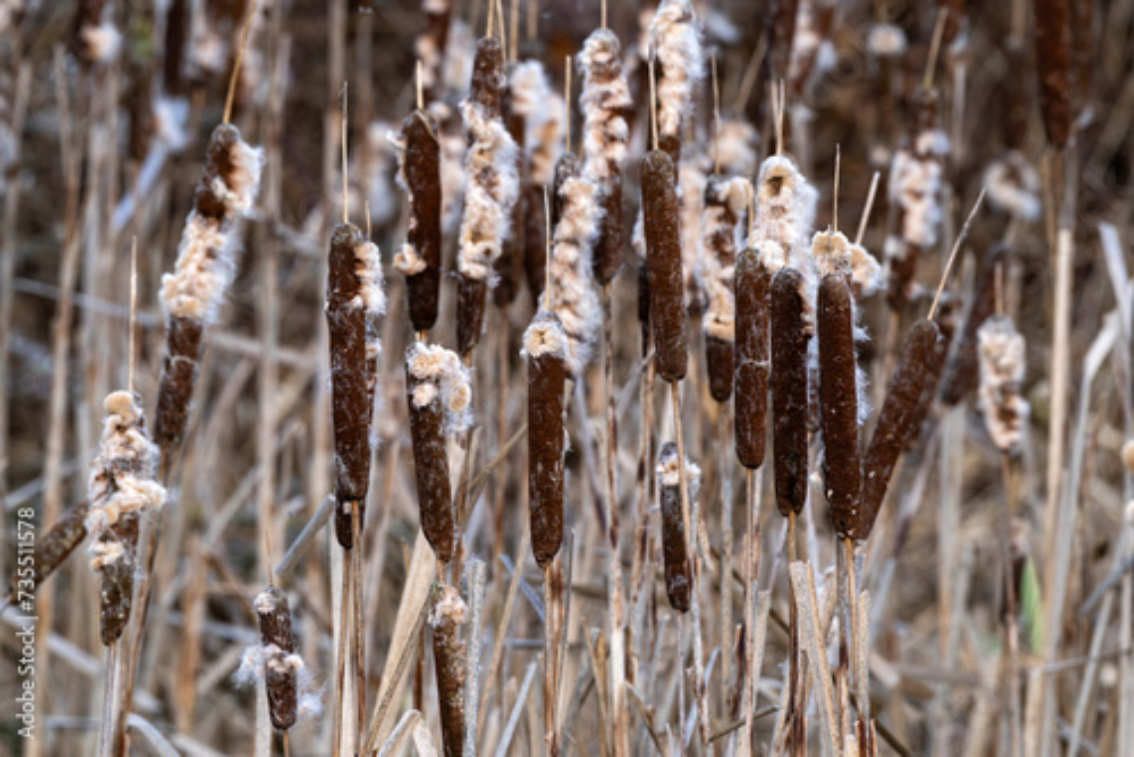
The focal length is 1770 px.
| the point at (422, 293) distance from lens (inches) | 39.8 |
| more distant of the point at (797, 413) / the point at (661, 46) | point at (661, 46) |
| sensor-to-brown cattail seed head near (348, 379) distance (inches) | 35.9 |
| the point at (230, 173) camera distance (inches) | 41.1 |
